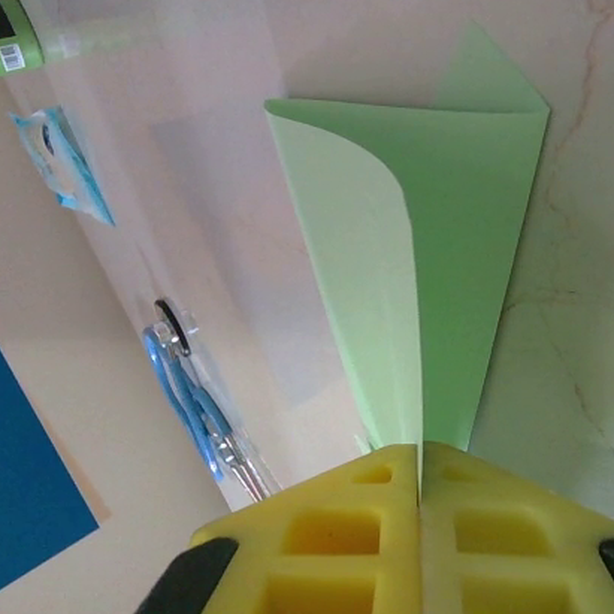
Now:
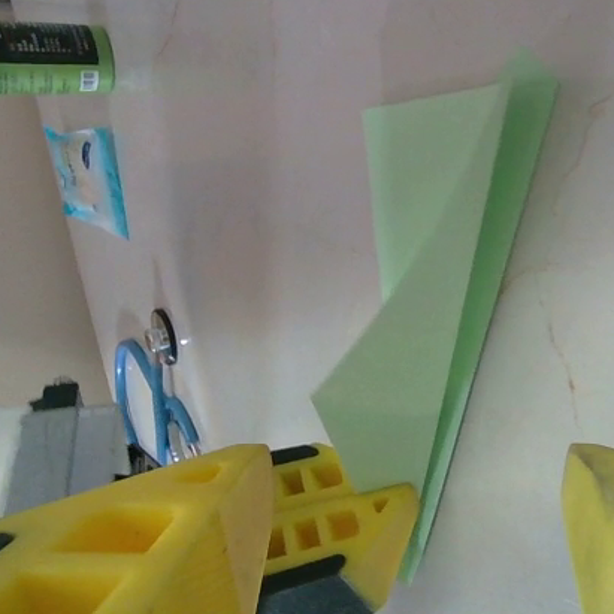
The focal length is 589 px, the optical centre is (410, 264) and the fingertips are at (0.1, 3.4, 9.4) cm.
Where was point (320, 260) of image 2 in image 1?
[274, 259]
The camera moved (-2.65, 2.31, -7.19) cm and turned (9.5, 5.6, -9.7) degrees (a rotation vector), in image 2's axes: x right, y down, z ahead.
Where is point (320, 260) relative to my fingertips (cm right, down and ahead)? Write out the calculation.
Same point in image 1: (274, 259)
Lens distortion: small
Corrected for the turn = (274, 259) rotated by (-9.5, -5.6, 9.7) degrees = (205, 329)
Shift in x = 205 - 320 = -115 px
Pixels from centre = 205 - 410 = -205 px
Depth = (focal length · move right - pixels from centre · move ahead) / shift = (589 · (-2.65) - (-205) · (-7.19)) / (-115) = (-1560.85 - 1473.95) / (-115) = -3034.8 / (-115) = 26.4 cm
Right of the camera = (x - centre x) · depth / focal length = (320 - 410) · 26.4 / 589 = -4.0 cm
Down from the camera = (y - centre y) · depth / focal length = (260 - 264) · 26.4 / 589 = -0.2 cm
Offset = (right, down, depth) - fingertips = (-4.0, -0.2, 26.4) - (0.1, 3.4, 9.4) = (-4.1, -3.6, 17.0) cm
Between the fingers? no
